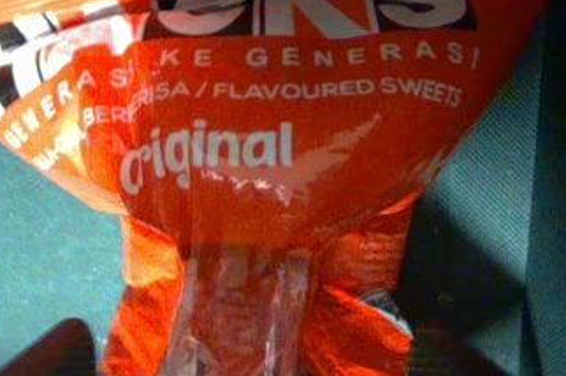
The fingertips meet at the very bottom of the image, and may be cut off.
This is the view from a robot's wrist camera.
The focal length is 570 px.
What's the planar correction from the current tool axis to the red snack bag at 224,27 in m? Positive means right and up.
=> (-0.004, 0.052)
How far forward of the tool tip is the red snack bag at 224,27, along the tool axis in m?
=> 0.017
